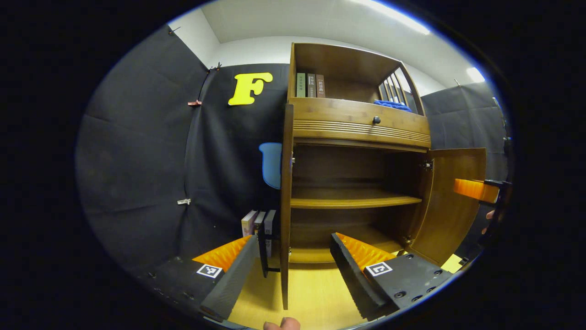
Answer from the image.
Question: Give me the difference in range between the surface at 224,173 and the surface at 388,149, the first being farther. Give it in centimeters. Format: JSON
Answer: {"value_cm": 41.8}

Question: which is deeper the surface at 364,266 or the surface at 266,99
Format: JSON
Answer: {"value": "surface at 266,99"}

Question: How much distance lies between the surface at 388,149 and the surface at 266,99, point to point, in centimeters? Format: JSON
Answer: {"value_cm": 79.5}

